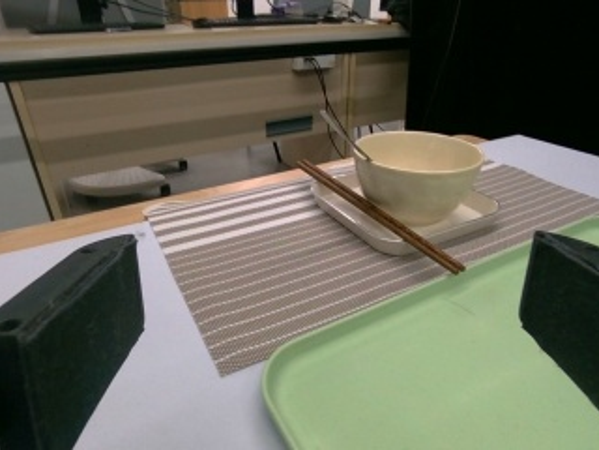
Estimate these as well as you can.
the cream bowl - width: 10.0 centimeters
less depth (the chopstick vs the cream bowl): the cream bowl
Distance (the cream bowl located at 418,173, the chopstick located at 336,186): 10.3 centimeters
